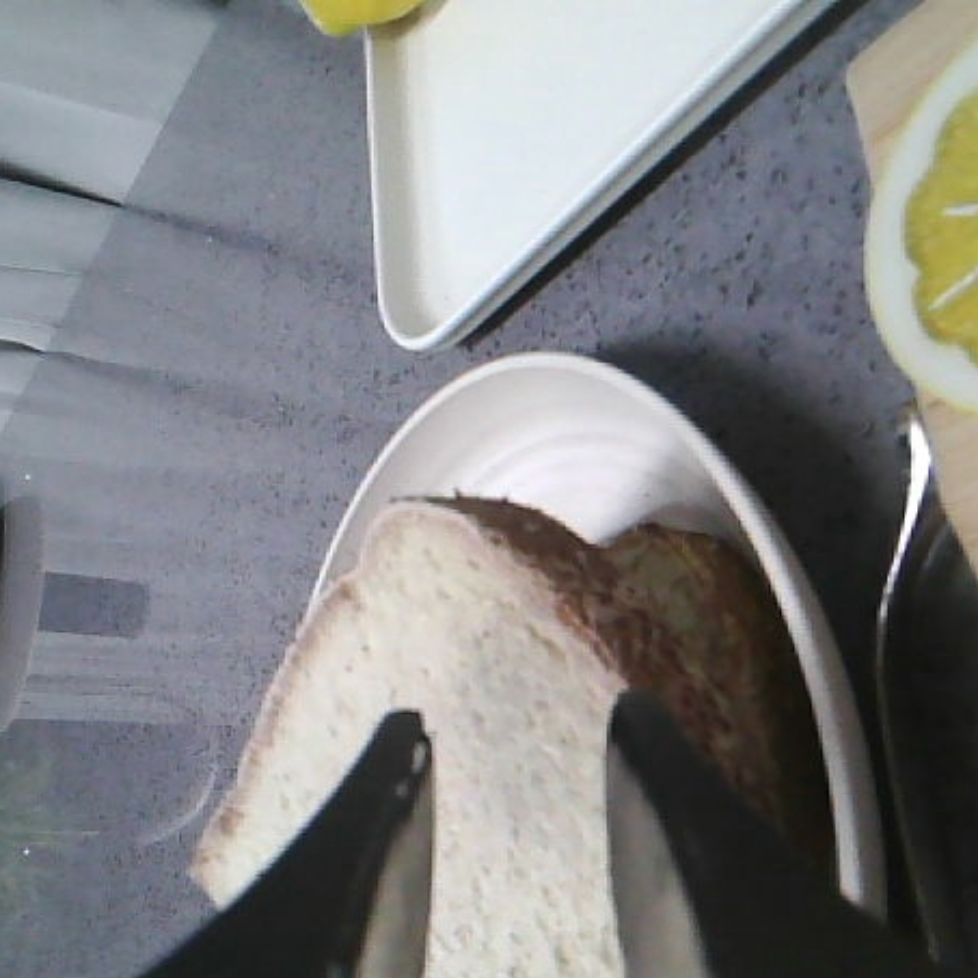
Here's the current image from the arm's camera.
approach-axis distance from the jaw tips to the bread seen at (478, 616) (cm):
5
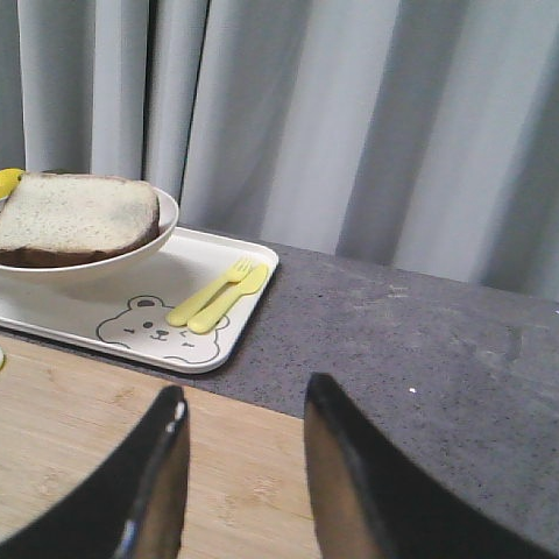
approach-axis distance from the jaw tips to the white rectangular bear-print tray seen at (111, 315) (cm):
39
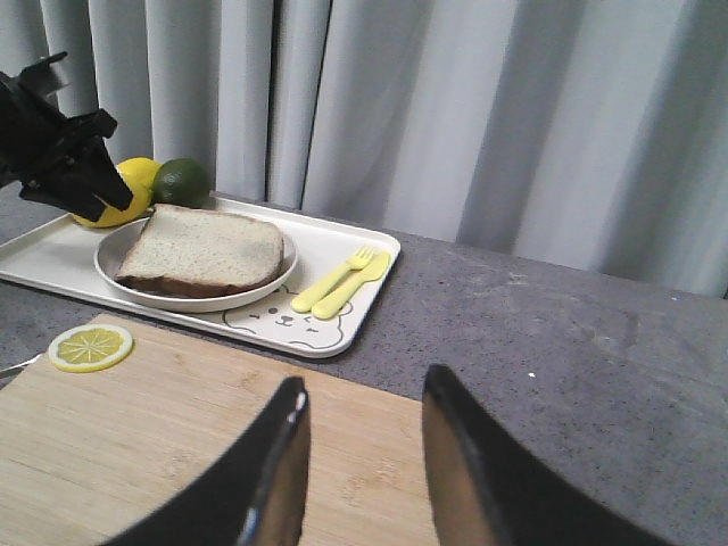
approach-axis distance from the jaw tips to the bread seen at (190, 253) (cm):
40
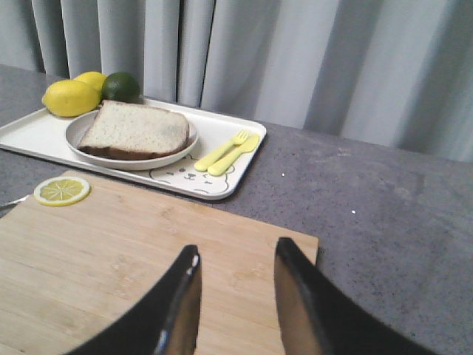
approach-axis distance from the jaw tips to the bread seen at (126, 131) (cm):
41
